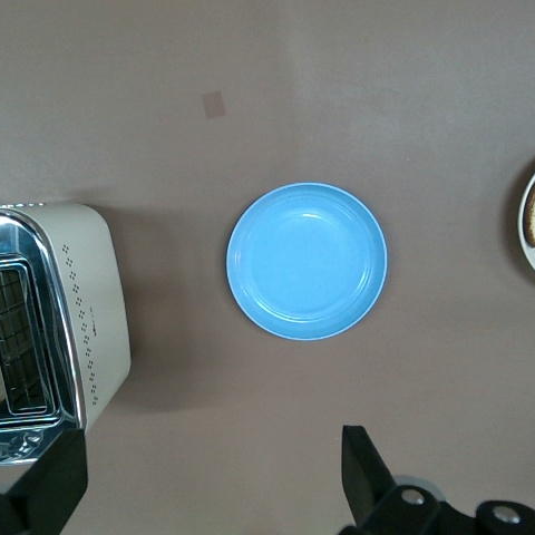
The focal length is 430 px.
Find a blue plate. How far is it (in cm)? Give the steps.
Pixel: (305, 261)
Endpoints: (226, 261), (386, 261)
Apparent size = 386 - 226 = 160 px
Actual size: about 19.8 cm
Distance from the camera = focal length * actual size / apparent size = 430 * 19.8 / 160 = 53.2 cm
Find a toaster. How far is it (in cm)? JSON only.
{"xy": [33, 268], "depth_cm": 38.4}
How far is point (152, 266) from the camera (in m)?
0.565
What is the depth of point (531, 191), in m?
0.524
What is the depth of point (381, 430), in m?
0.599
